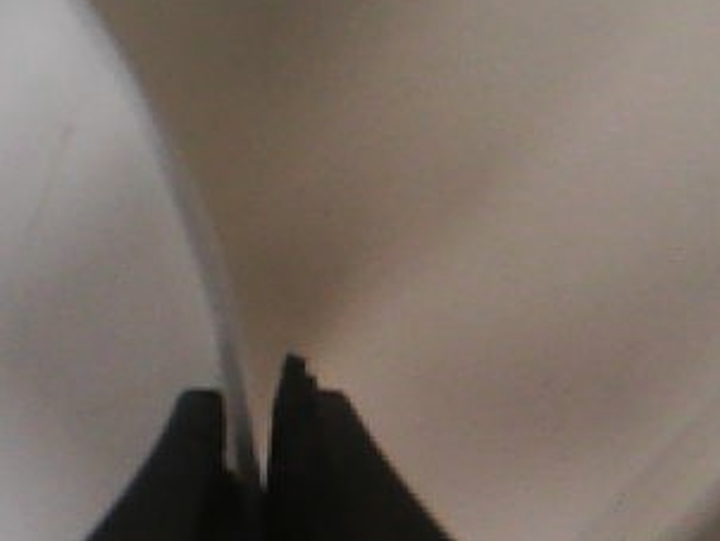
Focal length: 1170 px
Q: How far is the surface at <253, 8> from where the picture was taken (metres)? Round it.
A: approx. 0.20 m
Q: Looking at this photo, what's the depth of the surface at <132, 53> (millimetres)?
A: approx. 206 mm
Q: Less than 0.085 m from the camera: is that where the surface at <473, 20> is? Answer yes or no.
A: no
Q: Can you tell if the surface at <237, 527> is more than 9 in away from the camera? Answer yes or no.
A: no
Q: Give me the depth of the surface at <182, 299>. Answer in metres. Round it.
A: approx. 0.17 m
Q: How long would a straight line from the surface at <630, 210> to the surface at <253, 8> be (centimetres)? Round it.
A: approx. 7 cm
